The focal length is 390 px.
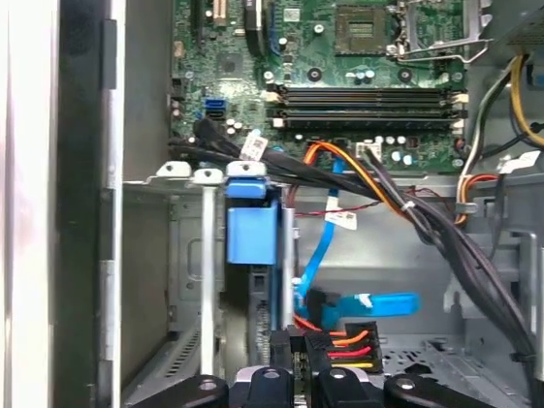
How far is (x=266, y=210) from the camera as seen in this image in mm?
182

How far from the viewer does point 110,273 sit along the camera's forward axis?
172 millimetres

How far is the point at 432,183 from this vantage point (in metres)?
0.33

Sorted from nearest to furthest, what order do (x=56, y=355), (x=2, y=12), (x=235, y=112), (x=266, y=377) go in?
(x=266, y=377)
(x=56, y=355)
(x=235, y=112)
(x=2, y=12)

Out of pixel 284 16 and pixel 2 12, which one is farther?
pixel 2 12

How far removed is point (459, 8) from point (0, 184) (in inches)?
16.99

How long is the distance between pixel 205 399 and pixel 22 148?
1.121 ft

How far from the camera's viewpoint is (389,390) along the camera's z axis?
0.348 ft

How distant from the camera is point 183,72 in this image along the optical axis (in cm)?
32.4

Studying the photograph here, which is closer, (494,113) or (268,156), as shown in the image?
(268,156)

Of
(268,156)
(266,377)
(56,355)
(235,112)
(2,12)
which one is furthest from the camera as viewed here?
(2,12)

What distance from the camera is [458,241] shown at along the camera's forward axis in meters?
0.24

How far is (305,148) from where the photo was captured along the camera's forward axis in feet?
1.05

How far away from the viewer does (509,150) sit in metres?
0.33

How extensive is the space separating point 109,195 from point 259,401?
11.6 centimetres

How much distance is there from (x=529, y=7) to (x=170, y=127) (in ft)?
0.89

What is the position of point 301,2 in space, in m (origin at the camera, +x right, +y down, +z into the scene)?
(0.025, -0.172, 0.324)

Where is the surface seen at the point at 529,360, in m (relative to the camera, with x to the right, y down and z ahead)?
(0.133, 0.081, 0.196)

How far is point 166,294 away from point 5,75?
250mm

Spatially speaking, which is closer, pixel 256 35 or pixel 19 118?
pixel 256 35

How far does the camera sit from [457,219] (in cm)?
30.3

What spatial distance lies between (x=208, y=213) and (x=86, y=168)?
57mm

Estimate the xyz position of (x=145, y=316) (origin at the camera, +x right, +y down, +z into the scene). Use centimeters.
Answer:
(-8.8, 7.9, 26.9)
